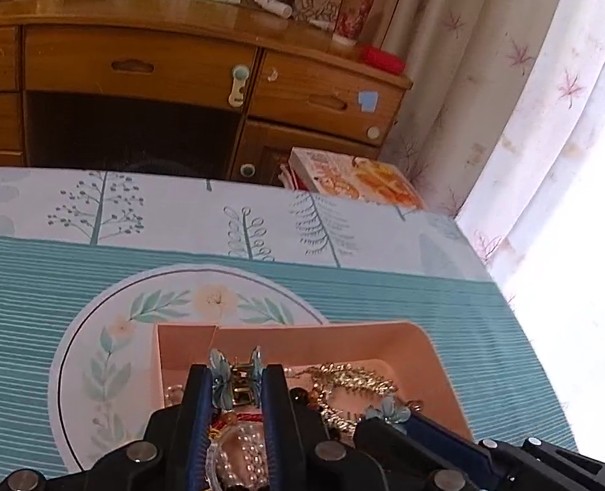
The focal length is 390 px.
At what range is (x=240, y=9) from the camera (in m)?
0.98

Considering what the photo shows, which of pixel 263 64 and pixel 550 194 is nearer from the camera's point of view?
pixel 550 194

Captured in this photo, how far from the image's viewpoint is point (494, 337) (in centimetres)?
35.2

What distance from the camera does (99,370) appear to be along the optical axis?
0.666ft

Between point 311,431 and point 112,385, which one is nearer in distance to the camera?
point 311,431

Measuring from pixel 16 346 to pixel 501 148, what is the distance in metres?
0.73

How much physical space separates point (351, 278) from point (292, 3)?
1090mm

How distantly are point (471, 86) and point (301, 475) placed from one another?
82.2cm

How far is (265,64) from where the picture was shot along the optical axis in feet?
2.41

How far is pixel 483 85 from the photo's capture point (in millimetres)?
679

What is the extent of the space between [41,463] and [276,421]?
0.16 m

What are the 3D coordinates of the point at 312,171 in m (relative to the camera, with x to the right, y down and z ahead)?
(0.018, -0.127, 0.670)

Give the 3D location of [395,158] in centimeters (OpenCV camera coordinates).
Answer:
(23.5, -21.6, 94.9)

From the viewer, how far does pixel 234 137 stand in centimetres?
84.8

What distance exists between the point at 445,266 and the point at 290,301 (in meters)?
0.20

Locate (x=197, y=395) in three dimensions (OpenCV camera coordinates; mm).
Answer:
(-27, 40, 95)

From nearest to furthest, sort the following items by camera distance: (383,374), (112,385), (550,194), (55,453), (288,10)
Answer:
(55,453), (112,385), (383,374), (550,194), (288,10)

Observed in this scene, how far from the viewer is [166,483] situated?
0.07 metres

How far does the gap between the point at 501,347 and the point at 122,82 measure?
78.8 cm

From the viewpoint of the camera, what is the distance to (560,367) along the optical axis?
17.04 inches

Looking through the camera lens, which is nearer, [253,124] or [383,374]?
[383,374]

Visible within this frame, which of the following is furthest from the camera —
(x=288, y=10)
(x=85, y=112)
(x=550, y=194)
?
(x=288, y=10)

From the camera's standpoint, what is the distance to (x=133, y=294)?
0.830ft
